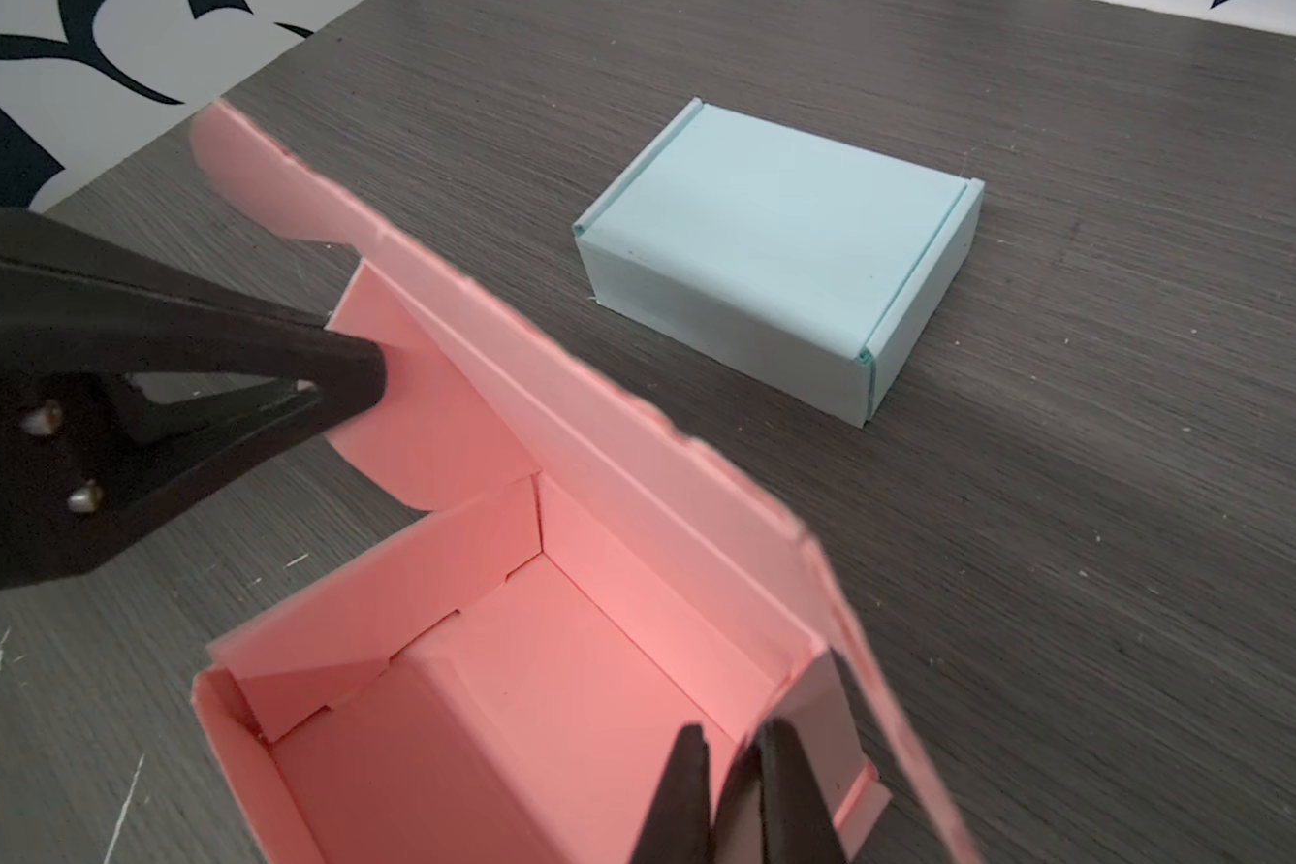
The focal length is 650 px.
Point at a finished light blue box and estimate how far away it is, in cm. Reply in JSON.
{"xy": [782, 245], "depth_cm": 27.3}
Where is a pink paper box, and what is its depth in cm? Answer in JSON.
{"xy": [446, 710], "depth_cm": 22.6}
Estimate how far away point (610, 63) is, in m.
0.46
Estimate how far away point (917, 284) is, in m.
0.25
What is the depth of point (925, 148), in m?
0.36
